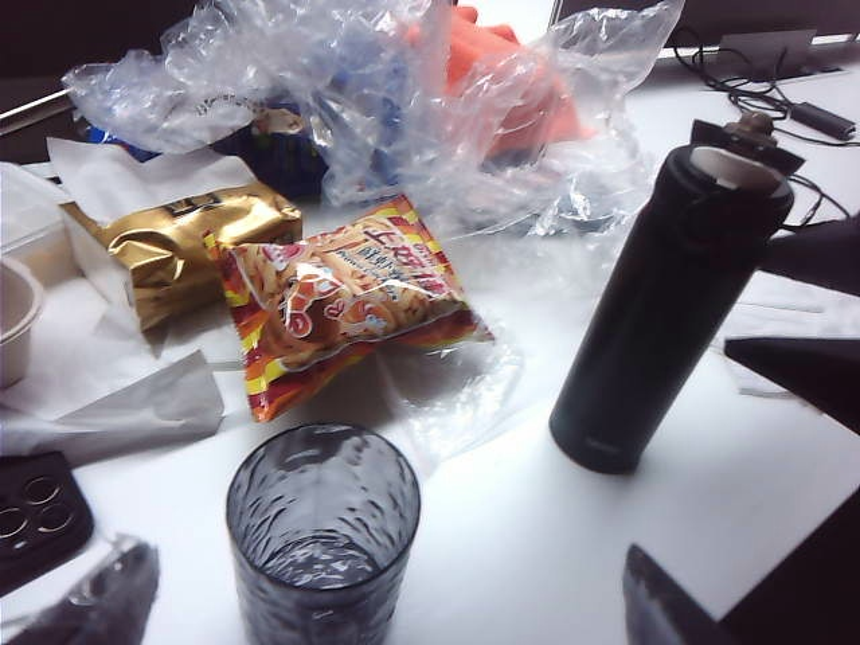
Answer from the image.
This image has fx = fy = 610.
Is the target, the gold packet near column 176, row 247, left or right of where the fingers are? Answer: left
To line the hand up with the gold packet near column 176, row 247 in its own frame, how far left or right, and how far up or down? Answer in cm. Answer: left: 16.8 centimeters, down: 7.2 centimeters
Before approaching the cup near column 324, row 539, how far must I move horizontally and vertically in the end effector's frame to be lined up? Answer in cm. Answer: left: 5.3 centimeters, down: 17.4 centimeters
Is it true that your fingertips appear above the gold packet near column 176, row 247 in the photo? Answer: no
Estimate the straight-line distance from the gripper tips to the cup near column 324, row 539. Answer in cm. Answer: 24.3 centimeters
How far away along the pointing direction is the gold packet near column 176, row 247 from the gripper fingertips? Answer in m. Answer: 0.312 meters
